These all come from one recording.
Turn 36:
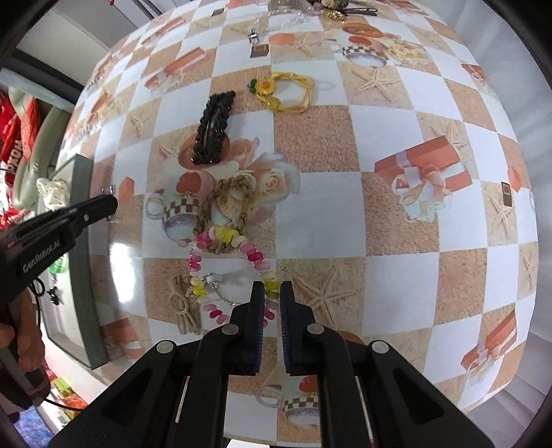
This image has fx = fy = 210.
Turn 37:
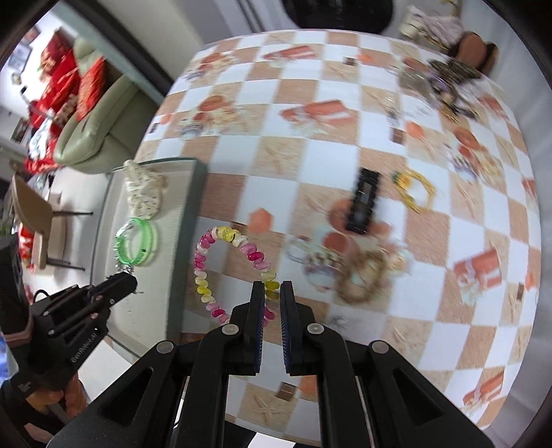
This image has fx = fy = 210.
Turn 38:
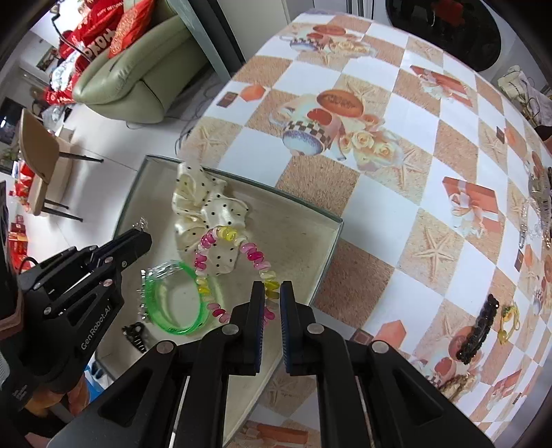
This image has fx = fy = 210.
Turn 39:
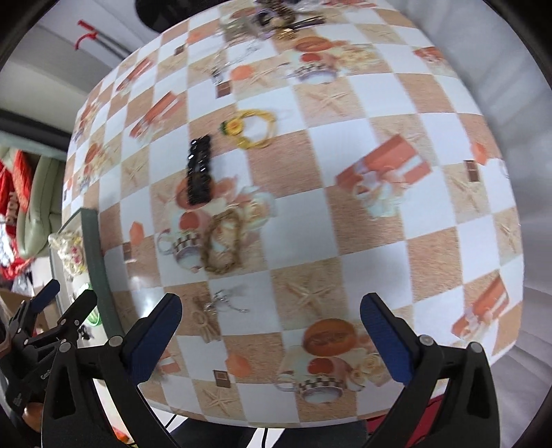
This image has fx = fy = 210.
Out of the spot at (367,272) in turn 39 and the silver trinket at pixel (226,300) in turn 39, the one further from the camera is the silver trinket at pixel (226,300) in turn 39.
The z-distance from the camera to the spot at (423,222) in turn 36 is 13.5 cm.
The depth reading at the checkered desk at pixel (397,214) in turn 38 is 16.9 cm.
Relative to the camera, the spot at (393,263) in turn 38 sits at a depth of 16.5 cm.
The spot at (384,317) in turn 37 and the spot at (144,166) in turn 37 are 39.8 cm apart.
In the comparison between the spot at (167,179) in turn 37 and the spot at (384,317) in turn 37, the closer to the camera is the spot at (384,317) in turn 37.
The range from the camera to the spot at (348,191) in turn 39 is 18.3 cm.
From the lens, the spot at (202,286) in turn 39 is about 21.3 cm away.
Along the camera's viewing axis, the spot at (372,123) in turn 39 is 17.7 cm out.
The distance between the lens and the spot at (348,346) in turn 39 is 17.7 cm.
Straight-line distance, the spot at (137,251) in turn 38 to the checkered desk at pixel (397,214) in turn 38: 23.0 cm.
